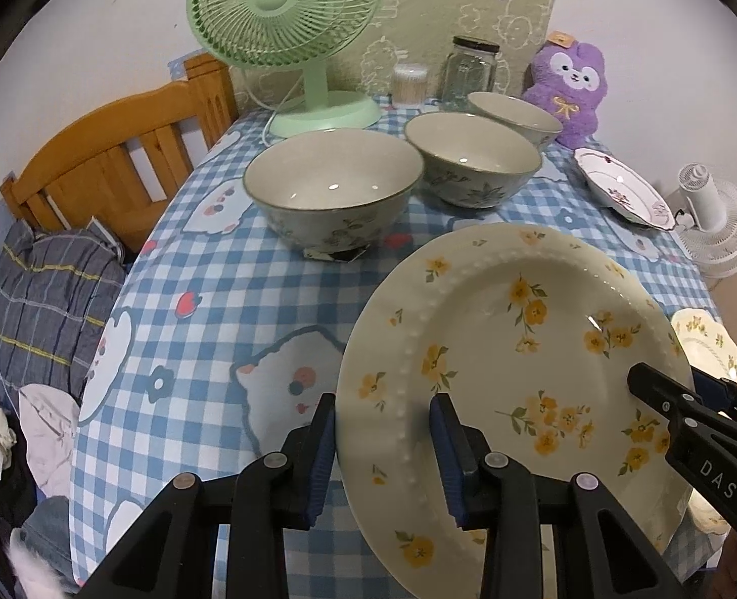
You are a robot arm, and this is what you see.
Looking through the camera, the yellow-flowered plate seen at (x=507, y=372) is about 14 cm away.
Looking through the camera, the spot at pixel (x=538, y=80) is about 37 cm away.
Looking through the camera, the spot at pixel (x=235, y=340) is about 20 cm away.
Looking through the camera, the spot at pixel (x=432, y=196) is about 29 cm away.
